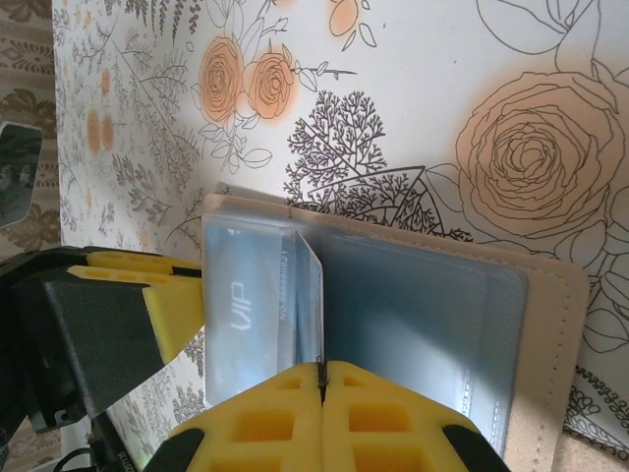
What distance separates the spot at <42, 176> from the spot at <329, 152> (centimetres)? Tell me briefly.
Answer: 51.5 cm
Is the spot at <256, 271> more in the foreground than the spot at <229, 411>? Reply YES or NO.
Answer: NO
For this photo, is the spot at <419, 23> or the spot at <329, 152> closer to the camera? Answer in a sentence.
Answer: It's the spot at <419, 23>.
Which is closer to where the photo was taken from, the spot at <42, 176> or the spot at <122, 221>? Tell me briefly.
Answer: The spot at <122, 221>, by the look of it.
